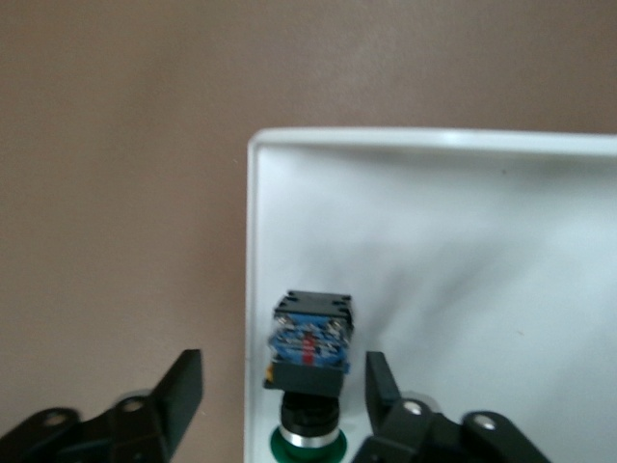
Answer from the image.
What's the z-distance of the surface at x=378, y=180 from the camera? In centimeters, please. 20.5 centimeters
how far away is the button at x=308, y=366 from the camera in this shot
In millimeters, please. 170 millimeters
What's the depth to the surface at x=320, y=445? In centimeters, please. 17.1 centimeters
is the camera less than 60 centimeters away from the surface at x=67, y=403 yes
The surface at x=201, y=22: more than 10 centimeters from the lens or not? yes
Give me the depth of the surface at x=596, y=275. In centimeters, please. 19.4 centimeters
